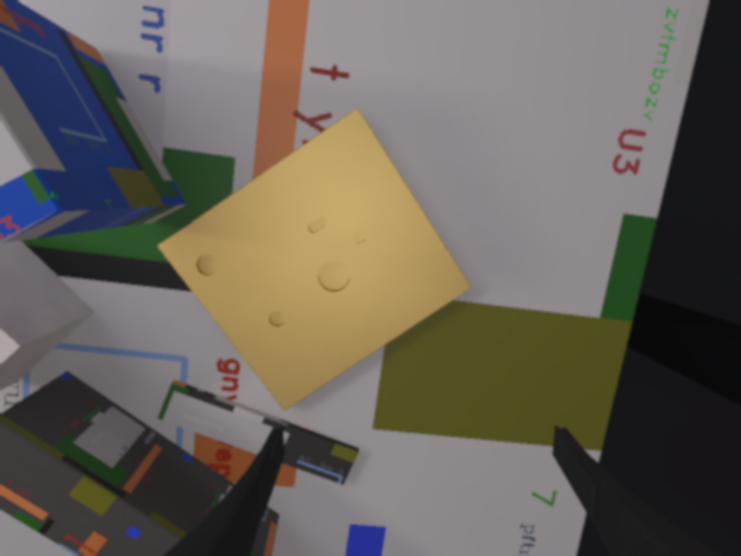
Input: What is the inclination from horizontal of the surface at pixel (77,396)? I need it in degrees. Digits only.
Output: 90
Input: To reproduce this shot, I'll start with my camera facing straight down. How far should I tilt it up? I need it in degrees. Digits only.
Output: 11
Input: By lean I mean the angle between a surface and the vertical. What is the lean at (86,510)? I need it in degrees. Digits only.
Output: 90
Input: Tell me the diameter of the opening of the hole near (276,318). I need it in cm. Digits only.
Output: 0.8
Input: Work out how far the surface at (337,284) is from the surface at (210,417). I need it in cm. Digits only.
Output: 10.5
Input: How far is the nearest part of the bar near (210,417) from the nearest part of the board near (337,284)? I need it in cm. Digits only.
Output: 0.9
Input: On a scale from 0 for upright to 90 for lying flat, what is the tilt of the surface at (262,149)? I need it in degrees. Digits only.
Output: 90
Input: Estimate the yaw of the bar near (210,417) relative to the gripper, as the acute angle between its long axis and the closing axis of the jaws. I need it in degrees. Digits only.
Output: 25
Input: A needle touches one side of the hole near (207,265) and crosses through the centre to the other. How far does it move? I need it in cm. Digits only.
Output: 1.1
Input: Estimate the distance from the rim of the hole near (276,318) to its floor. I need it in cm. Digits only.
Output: 0.4
